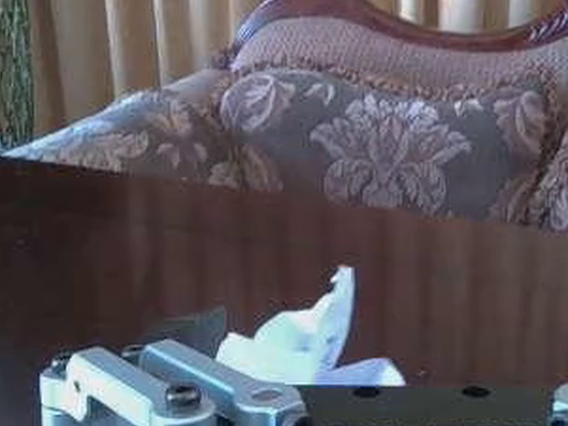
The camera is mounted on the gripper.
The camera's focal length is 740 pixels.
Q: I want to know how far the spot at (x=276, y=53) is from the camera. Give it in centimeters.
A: 164 centimeters
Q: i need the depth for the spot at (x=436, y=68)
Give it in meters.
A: 1.55 meters
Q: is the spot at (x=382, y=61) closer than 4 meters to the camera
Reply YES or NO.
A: YES
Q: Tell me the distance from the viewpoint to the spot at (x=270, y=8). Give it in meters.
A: 1.76 meters
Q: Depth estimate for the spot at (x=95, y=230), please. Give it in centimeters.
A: 50 centimeters
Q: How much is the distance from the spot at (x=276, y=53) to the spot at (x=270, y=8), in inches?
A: 7 inches
